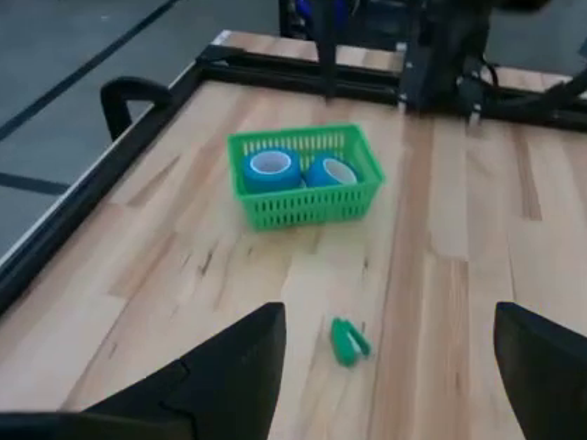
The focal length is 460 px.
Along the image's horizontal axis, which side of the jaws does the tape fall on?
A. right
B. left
B
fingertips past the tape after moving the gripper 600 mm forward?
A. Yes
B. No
A
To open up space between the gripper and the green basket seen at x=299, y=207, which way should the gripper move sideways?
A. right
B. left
A
